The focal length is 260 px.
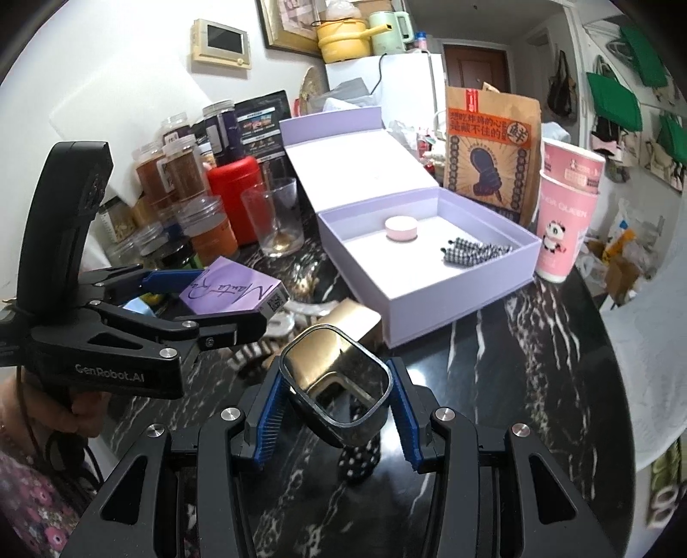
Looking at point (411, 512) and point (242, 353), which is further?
point (242, 353)

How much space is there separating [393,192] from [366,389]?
0.360m

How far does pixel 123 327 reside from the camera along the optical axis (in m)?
0.093

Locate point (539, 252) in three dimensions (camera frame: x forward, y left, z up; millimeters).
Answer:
(269, -261, 54)

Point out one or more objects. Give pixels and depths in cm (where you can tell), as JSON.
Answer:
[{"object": "gold lid", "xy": [352, 320], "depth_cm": 22.5}, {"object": "dark rectangular tin", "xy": [339, 386]}]

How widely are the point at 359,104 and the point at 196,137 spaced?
448 mm

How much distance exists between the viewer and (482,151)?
321 millimetres

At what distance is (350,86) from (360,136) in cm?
26.4

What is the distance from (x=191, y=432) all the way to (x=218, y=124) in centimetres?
45.6

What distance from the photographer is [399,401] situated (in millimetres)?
86

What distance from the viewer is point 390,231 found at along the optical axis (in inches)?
15.16

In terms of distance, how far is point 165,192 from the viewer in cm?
34.6

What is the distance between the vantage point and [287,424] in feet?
0.644

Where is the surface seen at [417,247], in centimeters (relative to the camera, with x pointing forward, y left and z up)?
(36.8, -11.5, 6.6)

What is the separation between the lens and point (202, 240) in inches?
14.68

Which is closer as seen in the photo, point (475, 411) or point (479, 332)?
point (475, 411)

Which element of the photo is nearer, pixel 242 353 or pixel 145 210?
pixel 242 353

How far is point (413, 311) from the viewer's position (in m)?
0.225
